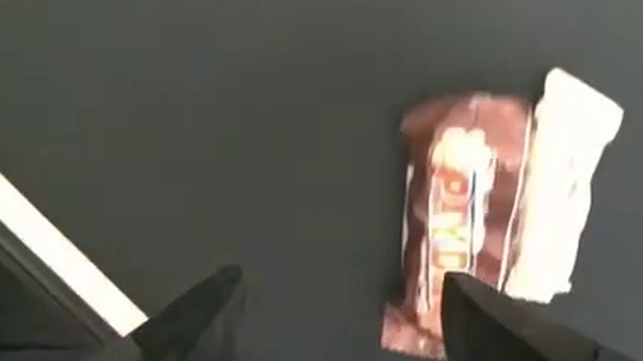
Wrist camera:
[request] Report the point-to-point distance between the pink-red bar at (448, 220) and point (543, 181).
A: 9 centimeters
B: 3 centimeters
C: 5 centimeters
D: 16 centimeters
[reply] B: 3 centimeters
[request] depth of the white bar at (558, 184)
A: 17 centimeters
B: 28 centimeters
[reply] A: 17 centimeters
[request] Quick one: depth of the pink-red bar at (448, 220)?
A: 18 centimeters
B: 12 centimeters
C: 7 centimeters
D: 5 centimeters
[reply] A: 18 centimeters
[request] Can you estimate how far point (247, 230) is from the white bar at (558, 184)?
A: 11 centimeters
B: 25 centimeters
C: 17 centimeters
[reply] A: 11 centimeters
